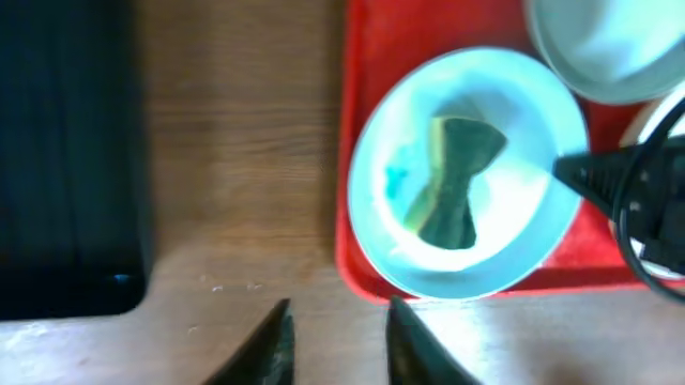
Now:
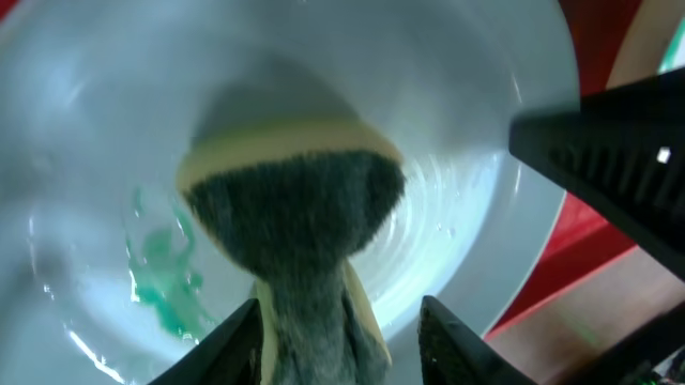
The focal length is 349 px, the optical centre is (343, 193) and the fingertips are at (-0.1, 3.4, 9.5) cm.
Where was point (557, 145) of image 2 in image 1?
[576, 171]
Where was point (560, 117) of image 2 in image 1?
[579, 158]
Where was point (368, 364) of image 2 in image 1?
[472, 230]
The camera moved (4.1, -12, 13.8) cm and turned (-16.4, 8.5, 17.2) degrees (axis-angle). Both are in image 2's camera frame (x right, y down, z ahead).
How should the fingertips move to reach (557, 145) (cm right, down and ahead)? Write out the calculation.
Match in image 1: (576, 171)
Lens distortion: small
Without the rotation = (576, 171) rotated by (16.4, -8.5, -17.2) degrees = (493, 11)
Disparity in y = 11 - 145 = -134 px
Pixels from centre = 11 - 193 = -182 px
Depth = (focal length × move down - pixels from centre × move ahead) / disparity = (349 × (-12) - (-182) × 13.8) / (-134) = (-4188 - (-2511.6)) / (-134) = -1676.4 / (-134) = 12.5 cm
Right of the camera = (x - centre x) × depth / focal length = (557 - 343) × 12.5 / 349 = 7.7 cm
Down from the camera = (y - centre y) × depth / focal length = (145 - 193) × 12.5 / 349 = -1.7 cm
Offset = (right, down, depth) - fingertips = (7.7, -1.7, 12.5) - (-0.1, 3.4, 9.5) = (7.8, -5.1, 3.0) cm
Between the fingers? no
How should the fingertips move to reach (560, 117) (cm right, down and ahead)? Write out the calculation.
Match in image 1: (579, 158)
Lens distortion: small
Without the rotation = (579, 158) rotated by (16.4, -8.5, -17.2) degrees = (494, -4)
Disparity in y = -4 - 117 = -121 px
Pixels from centre = -4 - 193 = -197 px
Depth = (focal length × move down - pixels from centre × move ahead) / disparity = (349 × (-12) - (-197) × 13.8) / (-121) = (-4188 - (-2718.6)) / (-121) = -1469.4 / (-121) = 12.1 cm
Right of the camera = (x - centre x) × depth / focal length = (560 - 343) × 12.1 / 349 = 7.5 cm
Down from the camera = (y - centre y) × depth / focal length = (117 - 193) × 12.1 / 349 = -2.6 cm
Offset = (right, down, depth) - fingertips = (7.5, -2.6, 12.1) - (-0.1, 3.4, 9.5) = (7.6, -6.0, 2.6) cm
Between the fingers? no
